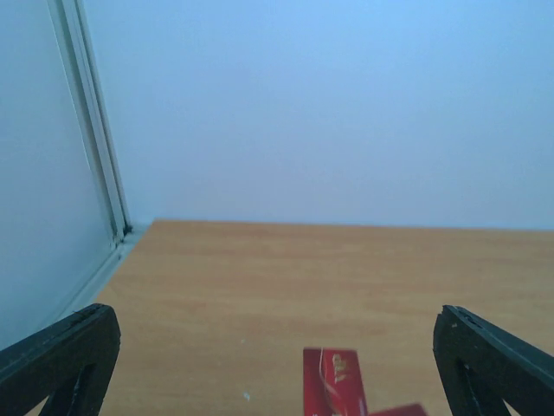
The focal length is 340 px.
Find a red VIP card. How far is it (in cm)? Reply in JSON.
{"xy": [333, 387], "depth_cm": 30.4}
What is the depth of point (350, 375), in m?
0.316
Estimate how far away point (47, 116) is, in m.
0.407
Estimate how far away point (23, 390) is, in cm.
6.1
